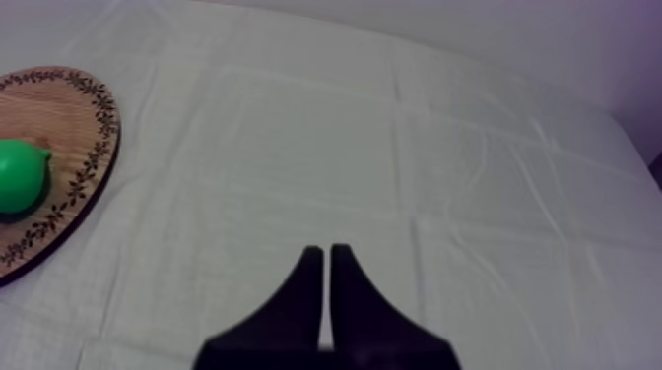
further back: the surface at x=494, y=192 or the surface at x=381, y=318 = surface at x=494, y=192
depth reading for the surface at x=166, y=95 (cm) = 40.0
distance from camera to the surface at x=201, y=36 (cm) = 49.1
camera-nearest of the surface at x=486, y=89 and the surface at x=545, y=215 = surface at x=545, y=215
the surface at x=120, y=42 / the surface at x=486, y=89 distance (cm) = 55.6
the surface at x=120, y=42 depth (from camera) (cm) = 45.2
d(the surface at x=494, y=192, the surface at x=201, y=36) (cm) = 44.0
